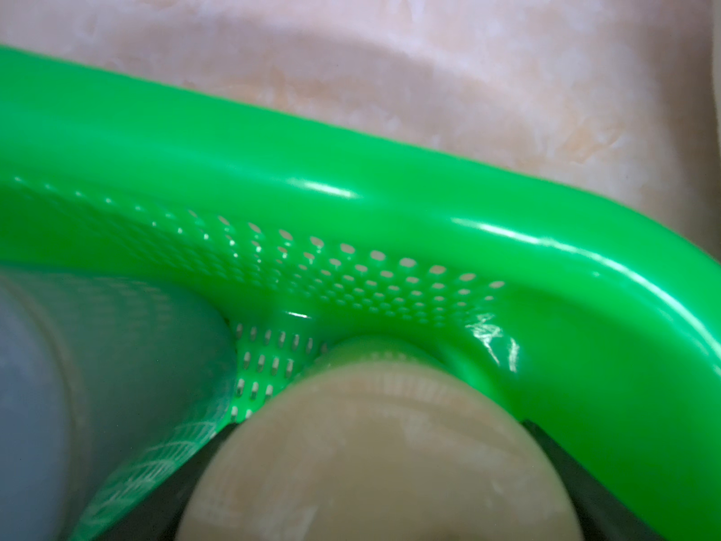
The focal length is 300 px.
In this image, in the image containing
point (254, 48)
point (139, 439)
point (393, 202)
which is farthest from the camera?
point (254, 48)

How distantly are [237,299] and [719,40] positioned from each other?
0.741 ft

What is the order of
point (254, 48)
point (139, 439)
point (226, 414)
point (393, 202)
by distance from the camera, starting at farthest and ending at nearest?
point (254, 48)
point (226, 414)
point (139, 439)
point (393, 202)

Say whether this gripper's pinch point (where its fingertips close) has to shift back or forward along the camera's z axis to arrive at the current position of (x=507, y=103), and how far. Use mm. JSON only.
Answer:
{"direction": "forward", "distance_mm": 61}

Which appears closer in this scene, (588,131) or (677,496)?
(677,496)

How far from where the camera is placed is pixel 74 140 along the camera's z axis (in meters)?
0.057

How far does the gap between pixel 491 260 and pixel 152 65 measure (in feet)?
0.625

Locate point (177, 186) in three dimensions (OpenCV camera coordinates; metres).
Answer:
(-0.036, -0.016, 0.061)

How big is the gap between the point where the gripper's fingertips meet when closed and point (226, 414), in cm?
7.8

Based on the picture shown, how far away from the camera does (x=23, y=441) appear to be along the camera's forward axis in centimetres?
5.5

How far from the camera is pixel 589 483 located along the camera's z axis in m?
0.065

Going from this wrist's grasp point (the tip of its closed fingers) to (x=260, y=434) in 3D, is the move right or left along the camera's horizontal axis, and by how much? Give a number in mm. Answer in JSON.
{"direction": "left", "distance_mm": 25}

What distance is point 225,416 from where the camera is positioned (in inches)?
5.44

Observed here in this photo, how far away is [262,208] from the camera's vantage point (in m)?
0.062

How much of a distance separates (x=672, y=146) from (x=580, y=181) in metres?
0.056

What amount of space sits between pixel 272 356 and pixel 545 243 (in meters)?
0.121

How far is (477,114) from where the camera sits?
156mm

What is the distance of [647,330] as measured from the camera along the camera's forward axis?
60 millimetres

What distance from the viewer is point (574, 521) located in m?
0.055

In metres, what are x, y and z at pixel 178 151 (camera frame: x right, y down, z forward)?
(-0.033, -0.020, 0.056)

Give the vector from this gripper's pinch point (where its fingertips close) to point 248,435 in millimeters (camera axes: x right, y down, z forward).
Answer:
(-27, -19, -34)

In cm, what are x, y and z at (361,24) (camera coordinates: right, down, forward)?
(0.1, -12.2, 16.0)

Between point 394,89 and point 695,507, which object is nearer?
point 695,507

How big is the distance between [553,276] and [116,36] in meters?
0.222

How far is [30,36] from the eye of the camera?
6.28 inches

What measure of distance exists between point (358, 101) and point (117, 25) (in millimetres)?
128
